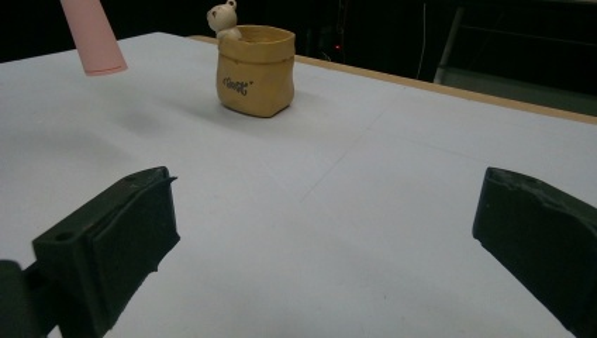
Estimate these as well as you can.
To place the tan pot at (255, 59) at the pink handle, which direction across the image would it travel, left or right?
left
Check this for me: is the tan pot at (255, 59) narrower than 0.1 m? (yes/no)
yes
